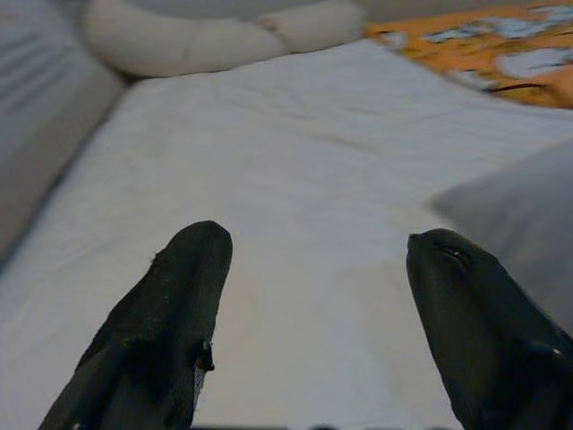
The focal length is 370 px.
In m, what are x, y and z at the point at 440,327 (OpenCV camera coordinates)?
(0.034, 0.026, 0.082)

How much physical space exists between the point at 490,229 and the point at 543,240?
0.036m

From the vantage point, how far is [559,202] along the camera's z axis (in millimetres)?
228

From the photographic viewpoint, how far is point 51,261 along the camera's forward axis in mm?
408

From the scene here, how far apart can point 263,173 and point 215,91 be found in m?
0.391

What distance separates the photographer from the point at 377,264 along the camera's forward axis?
1.127 feet

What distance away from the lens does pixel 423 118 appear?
587 mm

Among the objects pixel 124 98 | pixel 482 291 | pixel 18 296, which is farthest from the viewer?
pixel 124 98

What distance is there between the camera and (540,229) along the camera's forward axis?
9.11 inches

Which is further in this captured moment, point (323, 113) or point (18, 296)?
point (323, 113)

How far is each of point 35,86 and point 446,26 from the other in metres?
0.936

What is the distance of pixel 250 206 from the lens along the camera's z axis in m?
0.448

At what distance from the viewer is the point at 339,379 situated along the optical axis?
0.261 metres

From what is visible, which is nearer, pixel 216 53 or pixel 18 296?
pixel 18 296

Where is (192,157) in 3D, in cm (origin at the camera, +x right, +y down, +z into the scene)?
(-15.1, -9.1, 57.1)

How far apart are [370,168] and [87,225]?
0.373 m

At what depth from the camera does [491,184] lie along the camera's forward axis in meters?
0.268

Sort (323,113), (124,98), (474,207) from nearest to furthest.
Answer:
(474,207)
(323,113)
(124,98)

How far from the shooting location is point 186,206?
1.524 ft

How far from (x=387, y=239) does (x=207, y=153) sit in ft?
1.090

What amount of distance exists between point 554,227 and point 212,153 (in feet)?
1.522

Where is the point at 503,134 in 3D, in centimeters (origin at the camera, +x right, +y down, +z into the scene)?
(30.8, -11.5, 51.6)

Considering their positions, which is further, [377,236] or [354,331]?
[377,236]
